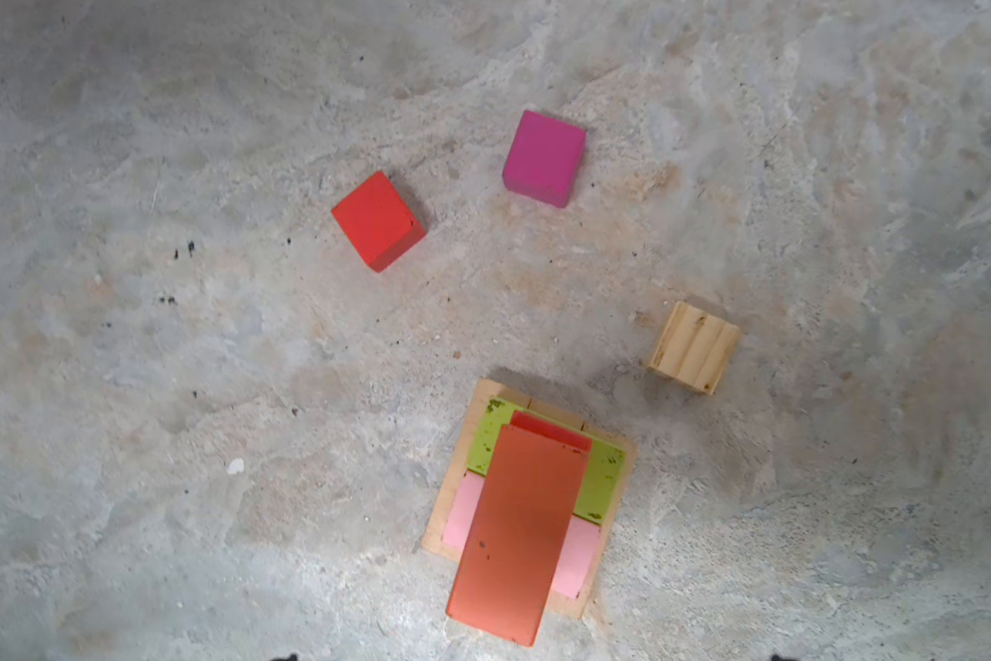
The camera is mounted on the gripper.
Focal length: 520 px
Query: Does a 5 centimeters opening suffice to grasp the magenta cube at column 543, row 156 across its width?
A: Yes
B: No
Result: A
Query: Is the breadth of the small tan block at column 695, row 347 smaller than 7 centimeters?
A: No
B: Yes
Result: B
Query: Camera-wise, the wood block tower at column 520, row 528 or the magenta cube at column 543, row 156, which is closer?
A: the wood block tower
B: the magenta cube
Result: A
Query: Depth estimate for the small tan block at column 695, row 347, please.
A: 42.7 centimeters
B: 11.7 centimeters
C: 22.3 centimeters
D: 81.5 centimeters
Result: C
